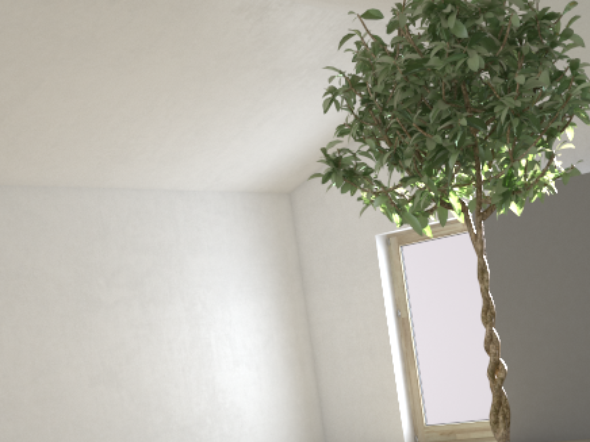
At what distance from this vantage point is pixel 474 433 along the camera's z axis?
37.7 ft

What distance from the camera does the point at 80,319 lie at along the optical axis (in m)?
10.1

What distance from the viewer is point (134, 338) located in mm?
10574

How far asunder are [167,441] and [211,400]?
72 cm

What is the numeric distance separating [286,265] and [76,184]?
2.83m

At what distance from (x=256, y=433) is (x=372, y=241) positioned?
7.33 ft

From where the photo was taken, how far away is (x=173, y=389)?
35.5 ft

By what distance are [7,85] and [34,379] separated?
8.04 ft

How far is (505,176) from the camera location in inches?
124

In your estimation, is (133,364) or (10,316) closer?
(10,316)

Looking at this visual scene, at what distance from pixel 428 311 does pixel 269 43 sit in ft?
11.4

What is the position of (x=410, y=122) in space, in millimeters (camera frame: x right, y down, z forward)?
(294, -247, 3133)

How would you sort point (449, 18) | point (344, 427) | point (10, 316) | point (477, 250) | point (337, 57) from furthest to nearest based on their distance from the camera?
point (344, 427) > point (337, 57) > point (10, 316) > point (477, 250) > point (449, 18)

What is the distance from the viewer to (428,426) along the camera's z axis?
1183 cm

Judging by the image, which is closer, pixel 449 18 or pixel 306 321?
pixel 449 18

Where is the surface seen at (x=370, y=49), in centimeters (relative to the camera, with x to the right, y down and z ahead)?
(21, -49, 356)

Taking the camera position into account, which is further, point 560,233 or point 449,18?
point 560,233

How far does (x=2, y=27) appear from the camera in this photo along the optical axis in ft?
26.1

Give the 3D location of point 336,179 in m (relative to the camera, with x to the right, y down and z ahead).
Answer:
(0.11, -0.11, 3.34)

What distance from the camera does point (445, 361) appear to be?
1174cm

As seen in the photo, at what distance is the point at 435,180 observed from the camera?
3227mm

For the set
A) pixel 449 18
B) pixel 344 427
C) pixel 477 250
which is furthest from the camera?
pixel 344 427

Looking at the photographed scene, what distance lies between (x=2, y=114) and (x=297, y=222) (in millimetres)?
4421
